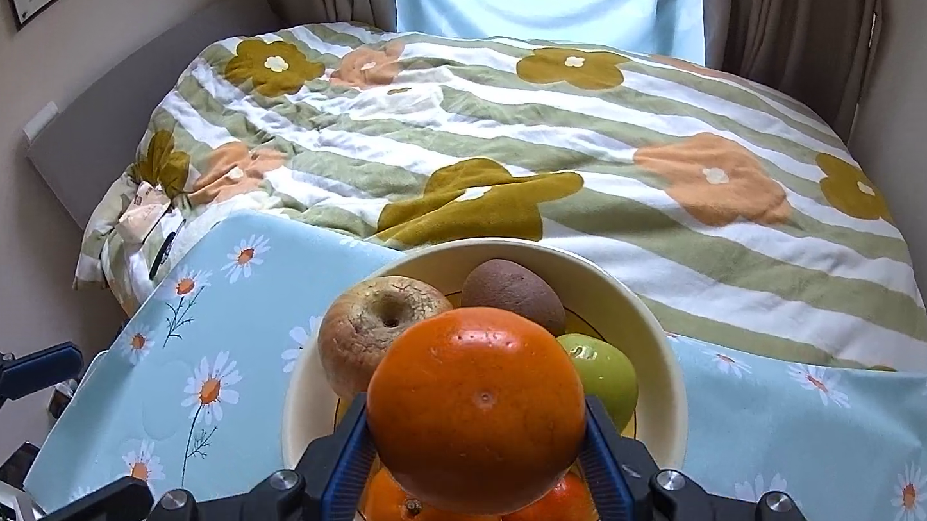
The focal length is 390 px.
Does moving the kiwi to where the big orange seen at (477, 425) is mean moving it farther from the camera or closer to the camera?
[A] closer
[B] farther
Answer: A
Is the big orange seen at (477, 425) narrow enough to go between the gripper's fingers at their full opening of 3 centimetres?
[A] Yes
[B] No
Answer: B
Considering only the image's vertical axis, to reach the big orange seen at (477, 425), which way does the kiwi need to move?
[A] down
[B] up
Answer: A
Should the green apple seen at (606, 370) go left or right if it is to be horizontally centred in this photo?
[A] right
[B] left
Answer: B
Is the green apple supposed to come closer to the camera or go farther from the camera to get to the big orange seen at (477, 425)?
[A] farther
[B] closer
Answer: B
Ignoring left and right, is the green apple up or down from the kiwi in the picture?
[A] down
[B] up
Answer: A
